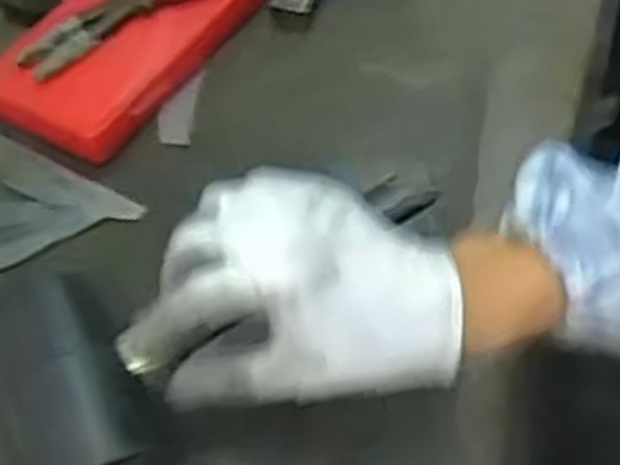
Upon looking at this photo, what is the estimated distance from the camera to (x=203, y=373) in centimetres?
41.5

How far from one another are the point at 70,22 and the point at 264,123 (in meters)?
0.138

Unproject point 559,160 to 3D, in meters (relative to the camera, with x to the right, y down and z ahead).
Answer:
(0.107, -0.031, 0.435)

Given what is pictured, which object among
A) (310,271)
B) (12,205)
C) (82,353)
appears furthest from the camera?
(12,205)

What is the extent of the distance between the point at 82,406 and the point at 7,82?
0.262 meters

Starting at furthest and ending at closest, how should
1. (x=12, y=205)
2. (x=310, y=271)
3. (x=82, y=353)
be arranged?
(x=12, y=205), (x=82, y=353), (x=310, y=271)

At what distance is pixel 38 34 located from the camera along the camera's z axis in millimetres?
643

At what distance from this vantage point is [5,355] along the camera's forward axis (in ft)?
1.506

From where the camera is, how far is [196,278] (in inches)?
16.10

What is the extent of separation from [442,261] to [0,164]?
0.321 meters

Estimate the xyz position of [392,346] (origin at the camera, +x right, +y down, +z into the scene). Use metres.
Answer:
(0.033, 0.046, 0.404)

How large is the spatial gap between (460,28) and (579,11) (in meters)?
0.087

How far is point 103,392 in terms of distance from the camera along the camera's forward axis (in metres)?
0.440

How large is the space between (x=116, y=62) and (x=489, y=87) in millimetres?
245

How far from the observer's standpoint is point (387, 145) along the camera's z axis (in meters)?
0.665

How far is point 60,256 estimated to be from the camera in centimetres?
57.7

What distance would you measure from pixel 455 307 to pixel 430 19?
338mm

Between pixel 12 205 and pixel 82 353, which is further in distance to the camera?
pixel 12 205

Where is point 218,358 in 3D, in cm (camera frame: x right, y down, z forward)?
(-3.8, 5.2, 41.6)

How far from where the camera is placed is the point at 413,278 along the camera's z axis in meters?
0.414

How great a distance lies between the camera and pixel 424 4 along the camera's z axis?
2.320 ft

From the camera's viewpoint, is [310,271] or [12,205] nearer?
[310,271]
